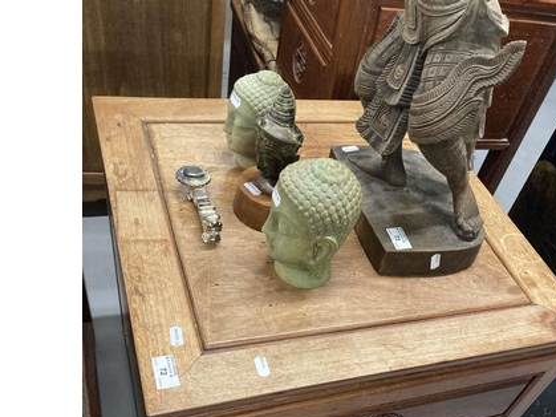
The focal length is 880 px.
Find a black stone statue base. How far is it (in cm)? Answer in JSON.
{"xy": [409, 219], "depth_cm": 109.8}
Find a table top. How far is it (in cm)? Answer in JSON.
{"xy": [280, 312], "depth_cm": 101.4}
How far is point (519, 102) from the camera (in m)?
1.549
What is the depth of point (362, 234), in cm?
111.1
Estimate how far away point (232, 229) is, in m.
1.086
